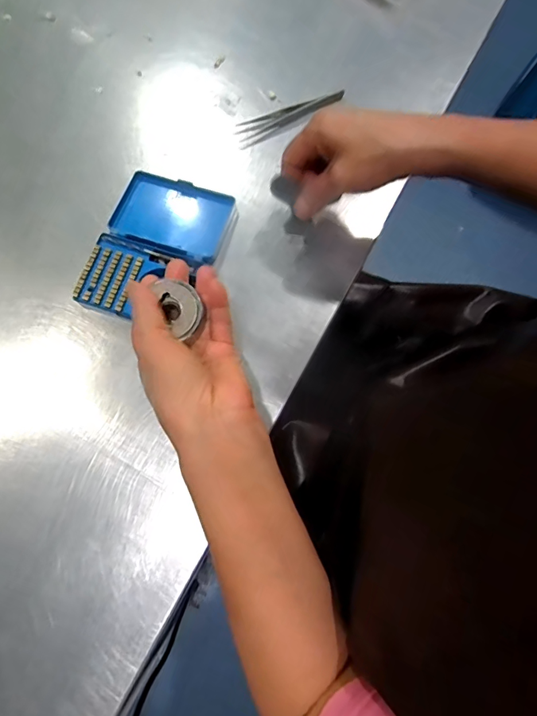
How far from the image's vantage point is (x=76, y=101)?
0.457 meters

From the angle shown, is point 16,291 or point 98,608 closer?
point 98,608

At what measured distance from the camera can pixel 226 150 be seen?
44.8 centimetres

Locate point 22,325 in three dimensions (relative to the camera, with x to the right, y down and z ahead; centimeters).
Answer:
(-22.3, -2.9, 39.5)

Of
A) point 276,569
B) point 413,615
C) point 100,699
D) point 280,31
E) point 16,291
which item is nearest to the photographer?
point 413,615

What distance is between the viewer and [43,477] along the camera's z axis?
0.361m

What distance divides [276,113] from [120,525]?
41.8 cm

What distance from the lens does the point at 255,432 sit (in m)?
0.279

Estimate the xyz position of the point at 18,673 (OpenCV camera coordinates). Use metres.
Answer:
(-0.189, 0.239, 0.330)

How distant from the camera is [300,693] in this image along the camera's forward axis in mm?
255

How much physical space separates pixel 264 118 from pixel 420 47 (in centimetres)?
18.9

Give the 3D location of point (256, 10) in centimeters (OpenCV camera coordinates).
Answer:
(-1.3, -37.8, 47.4)

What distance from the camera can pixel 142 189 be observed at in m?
0.417

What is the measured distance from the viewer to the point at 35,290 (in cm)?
40.6

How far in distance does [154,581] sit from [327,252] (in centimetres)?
32.0

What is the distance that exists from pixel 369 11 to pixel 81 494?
22.20 inches

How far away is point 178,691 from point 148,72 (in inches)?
47.54

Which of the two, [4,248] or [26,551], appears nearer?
[26,551]

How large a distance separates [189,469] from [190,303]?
0.380ft

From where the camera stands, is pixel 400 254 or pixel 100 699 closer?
pixel 100 699

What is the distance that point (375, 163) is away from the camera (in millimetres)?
312

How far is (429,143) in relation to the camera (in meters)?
0.300

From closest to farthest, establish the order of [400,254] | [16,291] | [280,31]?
[16,291], [280,31], [400,254]
